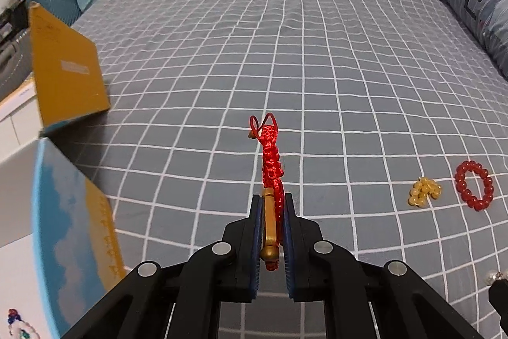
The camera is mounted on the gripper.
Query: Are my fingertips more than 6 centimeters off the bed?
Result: Yes
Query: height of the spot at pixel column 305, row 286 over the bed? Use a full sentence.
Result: Measured up from the bed, the spot at pixel column 305, row 286 is at 13.7 centimeters.
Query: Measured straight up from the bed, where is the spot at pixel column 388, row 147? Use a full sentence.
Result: Measured up from the bed, the spot at pixel column 388, row 147 is at 0.0 centimeters.
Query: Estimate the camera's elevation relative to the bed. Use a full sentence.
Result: The camera is 21.1 centimeters above the bed.
